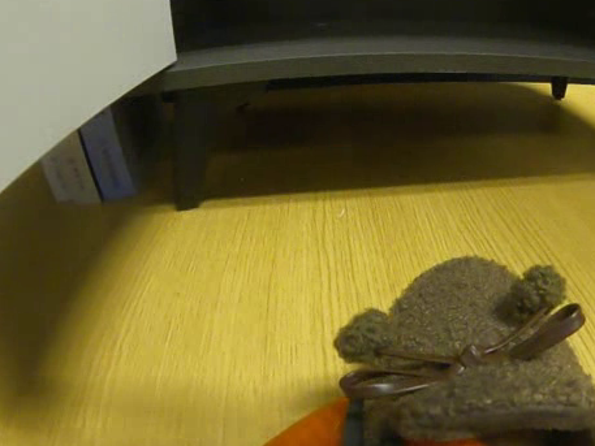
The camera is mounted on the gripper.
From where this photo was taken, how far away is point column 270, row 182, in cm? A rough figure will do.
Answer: 33 cm
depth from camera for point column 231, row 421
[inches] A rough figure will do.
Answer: 6 in
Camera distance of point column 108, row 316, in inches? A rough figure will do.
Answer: 9 in
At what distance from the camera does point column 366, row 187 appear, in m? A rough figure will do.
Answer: 0.31 m
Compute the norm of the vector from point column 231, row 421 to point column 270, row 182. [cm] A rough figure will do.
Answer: 22 cm
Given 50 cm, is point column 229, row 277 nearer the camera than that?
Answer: yes
